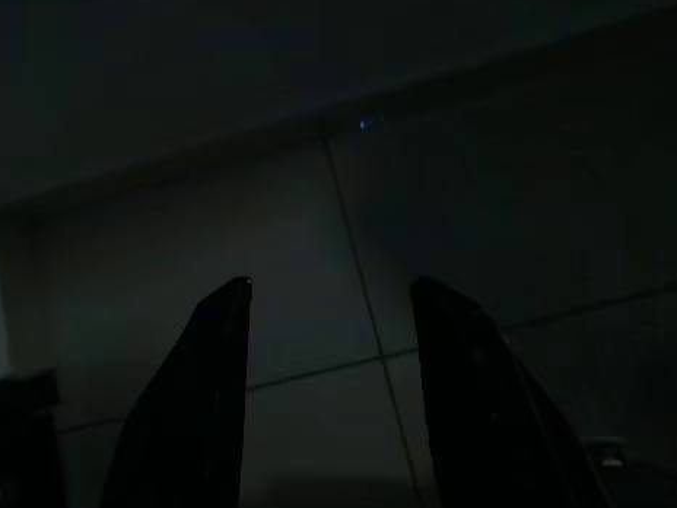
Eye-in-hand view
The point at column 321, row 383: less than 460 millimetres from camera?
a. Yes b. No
b. No
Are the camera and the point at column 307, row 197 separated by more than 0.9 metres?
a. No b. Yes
a. No
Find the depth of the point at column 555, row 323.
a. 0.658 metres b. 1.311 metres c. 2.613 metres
a. 0.658 metres
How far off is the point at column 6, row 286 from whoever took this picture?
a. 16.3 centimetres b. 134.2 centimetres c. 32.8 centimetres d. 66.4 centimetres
d. 66.4 centimetres
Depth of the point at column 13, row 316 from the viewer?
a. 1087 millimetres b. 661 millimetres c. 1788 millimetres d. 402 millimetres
b. 661 millimetres
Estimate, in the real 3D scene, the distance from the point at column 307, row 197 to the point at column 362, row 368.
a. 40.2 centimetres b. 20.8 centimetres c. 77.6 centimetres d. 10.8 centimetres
b. 20.8 centimetres
